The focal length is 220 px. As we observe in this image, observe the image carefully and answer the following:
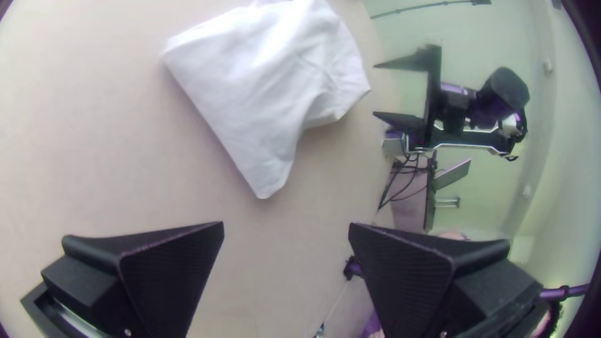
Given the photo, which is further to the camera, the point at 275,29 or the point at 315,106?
the point at 315,106

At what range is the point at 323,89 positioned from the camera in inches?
8.71

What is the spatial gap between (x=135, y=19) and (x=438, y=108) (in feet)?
1.253

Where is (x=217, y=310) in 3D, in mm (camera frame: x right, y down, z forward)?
(-79, 160, 207)

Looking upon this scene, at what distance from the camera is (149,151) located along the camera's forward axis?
0.161m

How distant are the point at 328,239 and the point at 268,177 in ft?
0.679

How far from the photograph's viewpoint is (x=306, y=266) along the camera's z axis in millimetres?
317

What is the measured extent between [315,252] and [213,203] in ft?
0.653

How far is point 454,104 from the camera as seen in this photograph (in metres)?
0.210

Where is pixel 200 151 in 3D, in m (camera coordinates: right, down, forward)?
(-0.082, -0.021, 0.196)

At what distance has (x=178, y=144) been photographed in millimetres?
180

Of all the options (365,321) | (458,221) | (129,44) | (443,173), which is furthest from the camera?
(458,221)

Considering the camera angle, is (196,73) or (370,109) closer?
(196,73)

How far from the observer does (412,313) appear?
0.052 metres

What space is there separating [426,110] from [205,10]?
324 mm

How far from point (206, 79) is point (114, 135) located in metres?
0.092

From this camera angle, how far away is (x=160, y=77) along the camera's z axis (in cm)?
16.1

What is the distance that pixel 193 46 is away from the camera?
138 millimetres

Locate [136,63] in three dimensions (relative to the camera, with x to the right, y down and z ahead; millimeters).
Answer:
(-134, -99, 141)

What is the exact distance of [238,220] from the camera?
22.9 centimetres

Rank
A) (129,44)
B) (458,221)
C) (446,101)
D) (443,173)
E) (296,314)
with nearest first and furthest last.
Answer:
1. (129,44)
2. (446,101)
3. (296,314)
4. (443,173)
5. (458,221)

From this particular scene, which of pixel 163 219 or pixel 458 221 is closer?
pixel 163 219

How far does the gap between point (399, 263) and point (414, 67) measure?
0.889 ft
